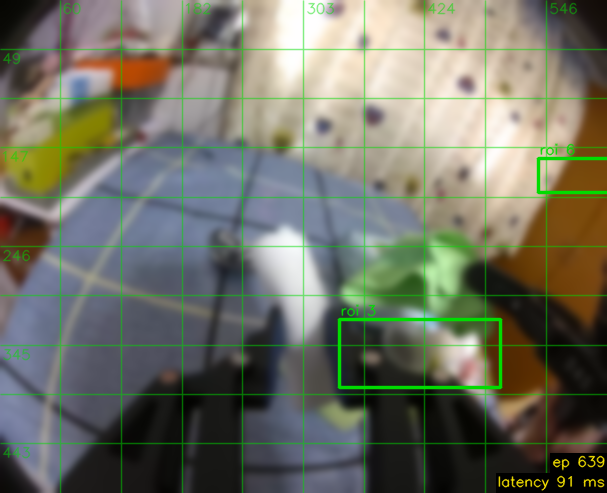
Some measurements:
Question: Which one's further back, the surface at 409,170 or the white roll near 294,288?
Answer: The surface at 409,170

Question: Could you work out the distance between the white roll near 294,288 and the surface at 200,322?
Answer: About 153 millimeters

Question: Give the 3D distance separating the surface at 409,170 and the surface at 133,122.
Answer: About 880 millimeters

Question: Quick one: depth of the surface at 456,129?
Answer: About 546 millimeters

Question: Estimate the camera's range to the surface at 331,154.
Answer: About 632 millimeters

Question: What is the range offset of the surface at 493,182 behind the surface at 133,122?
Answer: About 242 millimeters

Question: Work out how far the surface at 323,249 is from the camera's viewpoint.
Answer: About 373 millimeters

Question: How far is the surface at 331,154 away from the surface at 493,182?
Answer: About 706 millimeters

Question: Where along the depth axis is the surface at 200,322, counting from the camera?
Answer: About 219 millimeters

